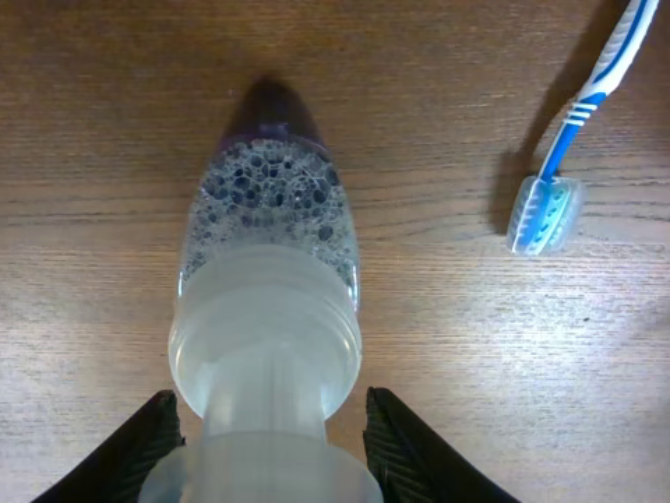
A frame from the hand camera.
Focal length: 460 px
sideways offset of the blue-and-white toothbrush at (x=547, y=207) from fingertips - 11.7 centimetres to the right
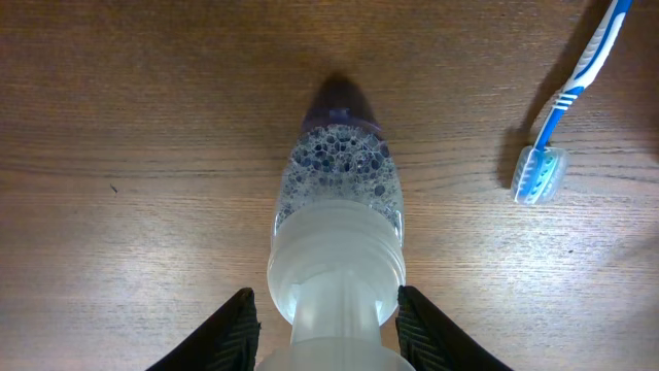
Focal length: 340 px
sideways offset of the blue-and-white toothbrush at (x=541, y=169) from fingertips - 12.4 centimetres to the right
